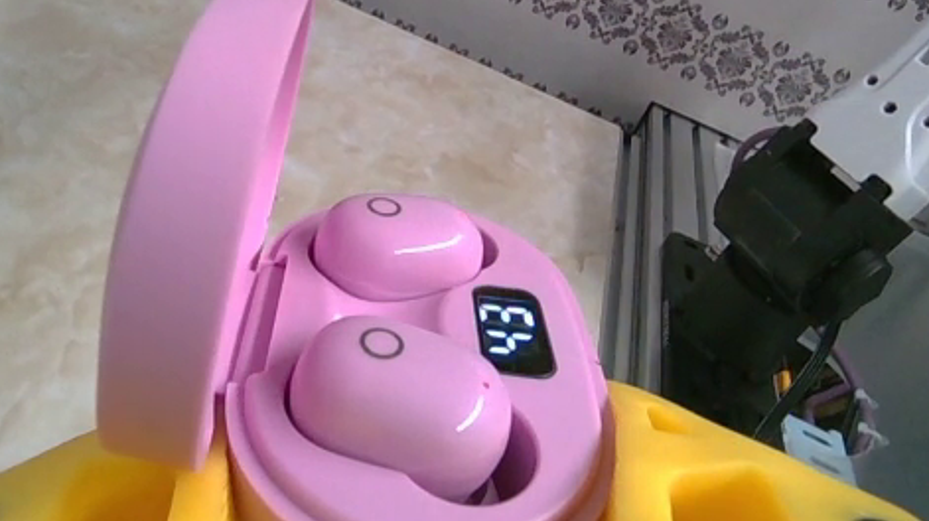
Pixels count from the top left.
From the viewpoint of someone facing the lens, which side is the lid on when compared to the earbud near (389, 393), right or left?
right
Filling the blank in 'the lid is to the ___ of the earbud near (389, 393)', which word makes it false, right or left?
right
